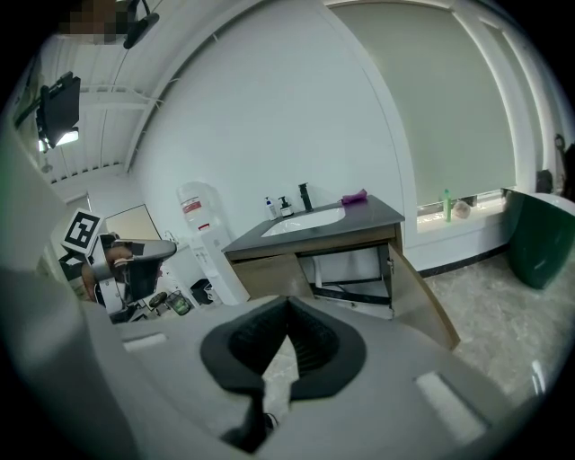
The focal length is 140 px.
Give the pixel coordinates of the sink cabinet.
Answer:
(312, 245)

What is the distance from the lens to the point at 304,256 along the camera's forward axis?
21.39 inches

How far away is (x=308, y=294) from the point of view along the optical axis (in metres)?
0.611

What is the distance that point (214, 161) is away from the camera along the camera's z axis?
101.7cm

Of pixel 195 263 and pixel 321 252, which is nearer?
pixel 321 252

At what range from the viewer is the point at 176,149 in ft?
3.640

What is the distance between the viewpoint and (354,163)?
72.4 centimetres

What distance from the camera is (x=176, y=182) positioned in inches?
50.30

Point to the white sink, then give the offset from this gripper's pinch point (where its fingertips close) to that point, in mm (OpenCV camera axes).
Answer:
(305, 218), offset (115, -111, 721)

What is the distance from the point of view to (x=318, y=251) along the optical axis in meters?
0.494

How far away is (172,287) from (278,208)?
5.921 feet

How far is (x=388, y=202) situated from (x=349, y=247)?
22.10 inches

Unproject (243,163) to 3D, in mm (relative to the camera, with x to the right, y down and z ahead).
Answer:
(-347, -498, 946)

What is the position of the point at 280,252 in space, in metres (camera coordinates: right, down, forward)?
(-0.031, 0.102, 0.546)

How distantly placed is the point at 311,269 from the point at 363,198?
542mm

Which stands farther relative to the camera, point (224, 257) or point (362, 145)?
point (224, 257)

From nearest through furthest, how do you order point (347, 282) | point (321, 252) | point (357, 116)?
point (321, 252) < point (357, 116) < point (347, 282)

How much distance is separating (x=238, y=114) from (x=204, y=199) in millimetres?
782

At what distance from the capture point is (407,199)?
0.685 meters
